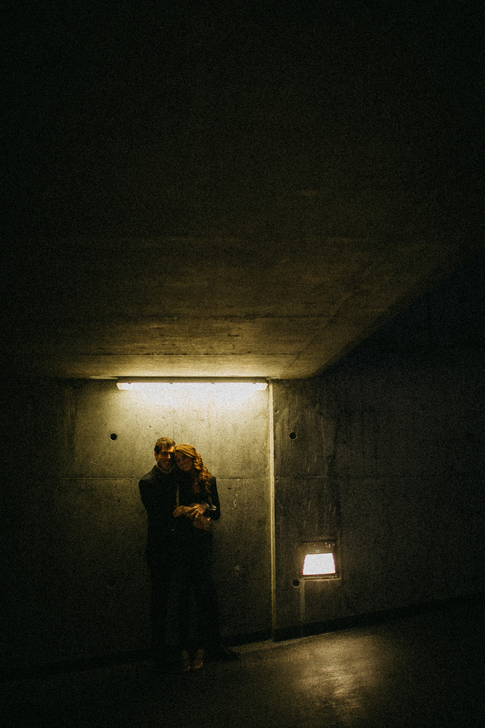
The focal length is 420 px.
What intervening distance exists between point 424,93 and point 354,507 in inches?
217

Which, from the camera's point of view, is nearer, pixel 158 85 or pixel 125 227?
pixel 158 85

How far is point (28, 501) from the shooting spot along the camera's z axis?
5559 mm

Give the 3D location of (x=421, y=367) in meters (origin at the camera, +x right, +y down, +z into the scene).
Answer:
(2.78, 0.05, 6.48)

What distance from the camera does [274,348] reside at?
178 inches

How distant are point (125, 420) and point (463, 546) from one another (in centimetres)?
530

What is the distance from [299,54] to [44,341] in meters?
3.59

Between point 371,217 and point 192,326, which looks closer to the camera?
point 371,217

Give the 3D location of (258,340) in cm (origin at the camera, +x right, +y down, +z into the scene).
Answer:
(17, -24, 425)

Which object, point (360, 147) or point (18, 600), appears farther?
point (18, 600)

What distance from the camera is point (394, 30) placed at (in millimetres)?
1303

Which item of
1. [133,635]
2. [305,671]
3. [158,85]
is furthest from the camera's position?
[133,635]

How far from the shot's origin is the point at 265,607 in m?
5.70

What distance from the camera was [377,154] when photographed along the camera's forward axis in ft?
5.69

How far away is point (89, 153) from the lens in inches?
67.1

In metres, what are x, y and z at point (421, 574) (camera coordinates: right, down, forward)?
(2.58, 3.04, 6.01)

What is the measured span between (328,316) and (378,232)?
134cm

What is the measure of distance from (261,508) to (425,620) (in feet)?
8.68

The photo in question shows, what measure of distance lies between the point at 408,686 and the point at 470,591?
9.01 ft

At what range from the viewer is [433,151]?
5.70 ft

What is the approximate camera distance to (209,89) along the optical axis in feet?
4.76

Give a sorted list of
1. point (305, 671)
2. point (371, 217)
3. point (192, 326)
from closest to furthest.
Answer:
point (371, 217) < point (192, 326) < point (305, 671)

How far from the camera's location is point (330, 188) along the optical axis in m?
1.92
